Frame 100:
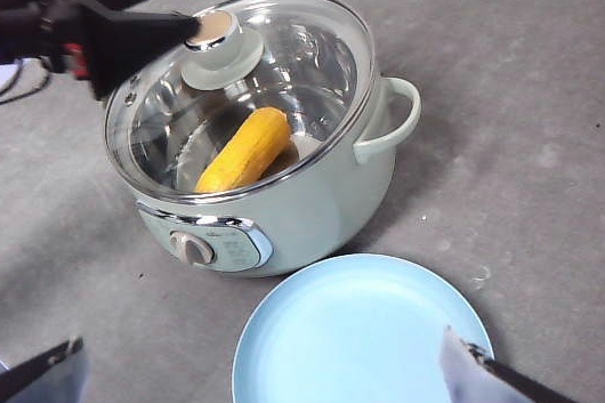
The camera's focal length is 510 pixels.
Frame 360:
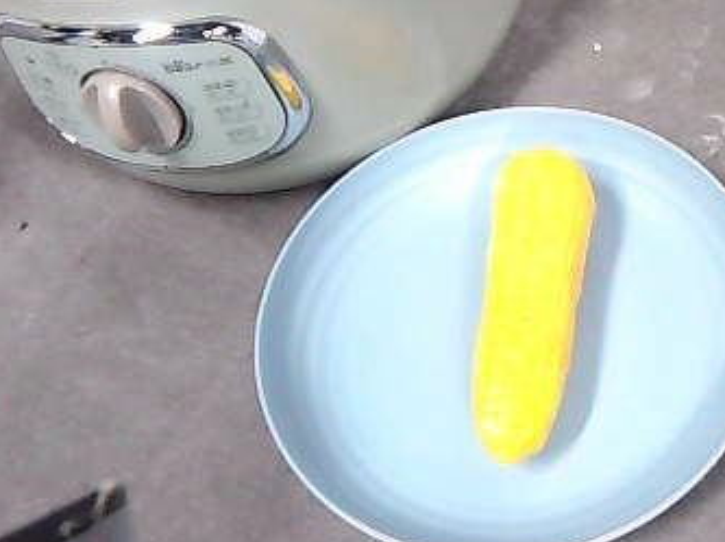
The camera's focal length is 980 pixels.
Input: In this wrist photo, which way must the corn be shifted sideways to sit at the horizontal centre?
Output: left
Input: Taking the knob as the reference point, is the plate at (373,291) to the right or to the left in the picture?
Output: right
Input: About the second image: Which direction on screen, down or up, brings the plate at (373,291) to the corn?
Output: up
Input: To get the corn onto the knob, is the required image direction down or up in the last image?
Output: up
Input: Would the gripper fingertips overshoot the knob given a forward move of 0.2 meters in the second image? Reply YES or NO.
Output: NO
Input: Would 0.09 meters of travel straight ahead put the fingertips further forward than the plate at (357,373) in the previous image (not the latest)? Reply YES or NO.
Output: NO
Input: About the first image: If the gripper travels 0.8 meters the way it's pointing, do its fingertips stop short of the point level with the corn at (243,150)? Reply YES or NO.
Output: NO
